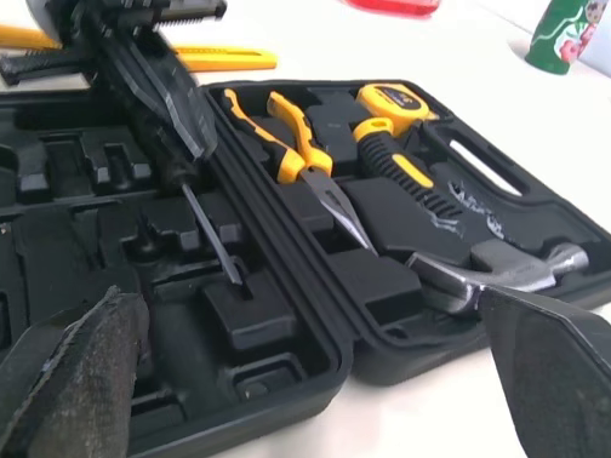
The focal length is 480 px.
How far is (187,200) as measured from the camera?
0.23 m

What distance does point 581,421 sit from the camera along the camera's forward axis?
0.223 ft

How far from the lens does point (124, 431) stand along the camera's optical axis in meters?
0.08

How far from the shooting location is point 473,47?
2.029ft

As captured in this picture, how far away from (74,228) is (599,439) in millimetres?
204

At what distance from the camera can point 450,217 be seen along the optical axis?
0.854 feet

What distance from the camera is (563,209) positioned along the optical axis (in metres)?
0.30

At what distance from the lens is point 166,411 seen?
0.532 feet

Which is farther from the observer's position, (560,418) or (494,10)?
(494,10)

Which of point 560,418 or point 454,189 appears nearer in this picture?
point 560,418

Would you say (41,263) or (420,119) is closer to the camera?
(41,263)

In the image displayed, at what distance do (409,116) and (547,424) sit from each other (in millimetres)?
287

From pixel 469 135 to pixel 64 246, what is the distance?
0.27 meters

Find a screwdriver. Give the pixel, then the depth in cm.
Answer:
(212, 233), 21.5 cm

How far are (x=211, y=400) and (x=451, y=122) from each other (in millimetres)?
268

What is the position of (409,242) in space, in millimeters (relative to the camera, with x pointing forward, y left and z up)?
(235, -50, -7)

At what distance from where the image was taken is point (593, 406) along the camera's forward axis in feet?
0.21

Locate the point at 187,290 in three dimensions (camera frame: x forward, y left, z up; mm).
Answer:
(203, 51, -27)
